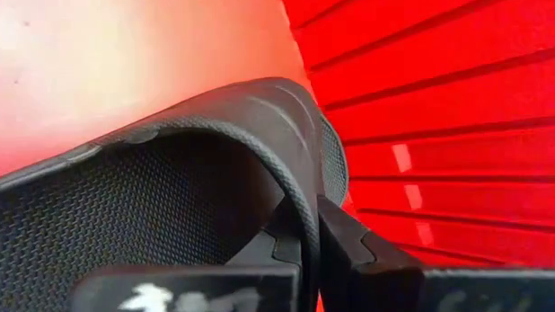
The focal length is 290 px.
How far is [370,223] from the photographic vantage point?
0.810 feet

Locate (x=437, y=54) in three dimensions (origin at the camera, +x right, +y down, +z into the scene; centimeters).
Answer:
(8.9, -5.6, 15.9)

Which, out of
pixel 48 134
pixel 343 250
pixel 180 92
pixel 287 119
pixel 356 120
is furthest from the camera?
pixel 356 120

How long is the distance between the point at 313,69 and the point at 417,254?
0.165 m

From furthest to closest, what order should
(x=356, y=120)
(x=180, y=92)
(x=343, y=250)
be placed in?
(x=356, y=120) → (x=180, y=92) → (x=343, y=250)

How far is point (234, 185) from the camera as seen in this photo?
0.506 ft

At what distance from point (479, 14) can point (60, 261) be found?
0.213 meters

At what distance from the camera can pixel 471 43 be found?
0.146 meters

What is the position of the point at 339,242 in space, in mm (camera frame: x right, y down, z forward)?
(14, 20, 67)

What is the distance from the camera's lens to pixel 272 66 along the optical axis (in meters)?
0.209

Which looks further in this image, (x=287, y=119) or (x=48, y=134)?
(x=48, y=134)

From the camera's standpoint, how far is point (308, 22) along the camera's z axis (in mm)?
206

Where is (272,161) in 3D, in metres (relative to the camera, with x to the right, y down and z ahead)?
(-0.001, 0.001, 0.075)

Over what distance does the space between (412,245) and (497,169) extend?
0.091 meters

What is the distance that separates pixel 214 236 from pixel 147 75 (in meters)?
0.095

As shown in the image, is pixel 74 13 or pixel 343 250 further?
pixel 74 13

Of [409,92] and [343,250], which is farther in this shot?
[409,92]

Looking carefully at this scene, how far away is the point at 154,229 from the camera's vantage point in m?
0.132

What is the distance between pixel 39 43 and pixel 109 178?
73 mm

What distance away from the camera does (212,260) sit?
146 millimetres

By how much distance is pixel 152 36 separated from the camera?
0.527ft

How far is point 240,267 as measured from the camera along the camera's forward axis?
3.5cm
